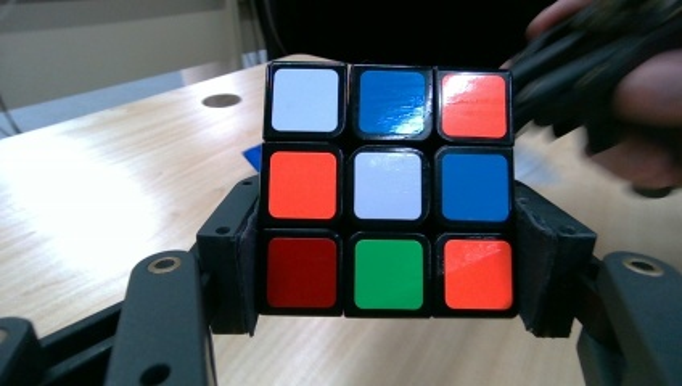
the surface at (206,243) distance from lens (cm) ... 7
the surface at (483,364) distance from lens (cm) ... 18
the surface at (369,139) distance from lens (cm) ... 9
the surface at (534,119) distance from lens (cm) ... 17
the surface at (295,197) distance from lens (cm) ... 8
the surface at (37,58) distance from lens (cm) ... 119
